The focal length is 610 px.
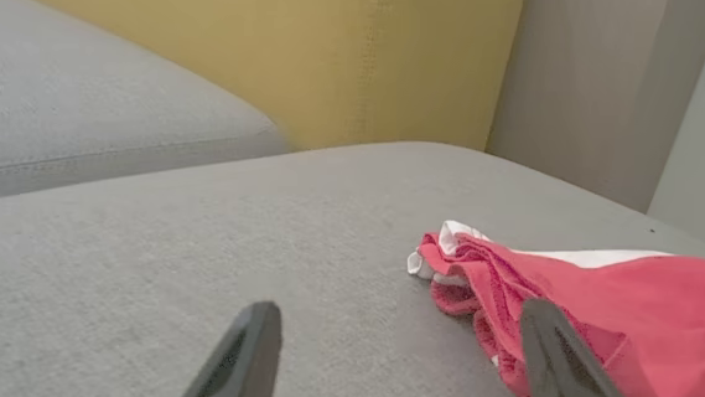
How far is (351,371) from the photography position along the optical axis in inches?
9.05

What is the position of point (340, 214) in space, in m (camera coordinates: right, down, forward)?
(-0.007, 0.010, 0.373)

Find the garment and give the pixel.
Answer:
(693, 355)

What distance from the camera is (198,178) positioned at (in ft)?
1.374

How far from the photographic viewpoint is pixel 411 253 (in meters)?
0.333

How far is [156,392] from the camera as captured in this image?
205 mm

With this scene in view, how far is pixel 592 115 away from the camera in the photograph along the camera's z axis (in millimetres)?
815

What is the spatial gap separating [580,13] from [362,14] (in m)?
0.310

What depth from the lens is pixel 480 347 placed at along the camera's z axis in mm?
259

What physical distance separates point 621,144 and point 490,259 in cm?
62.9

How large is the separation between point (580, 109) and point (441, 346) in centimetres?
65.7

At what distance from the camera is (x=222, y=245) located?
31.1cm

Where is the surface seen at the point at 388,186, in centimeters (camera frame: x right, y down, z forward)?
(2.7, -0.8, 44.0)

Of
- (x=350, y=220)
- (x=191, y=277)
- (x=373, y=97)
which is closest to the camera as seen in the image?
(x=191, y=277)

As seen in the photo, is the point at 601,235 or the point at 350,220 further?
the point at 601,235

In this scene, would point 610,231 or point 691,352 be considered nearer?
point 691,352

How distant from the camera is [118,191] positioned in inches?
14.92

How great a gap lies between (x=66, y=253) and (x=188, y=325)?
8.3 cm
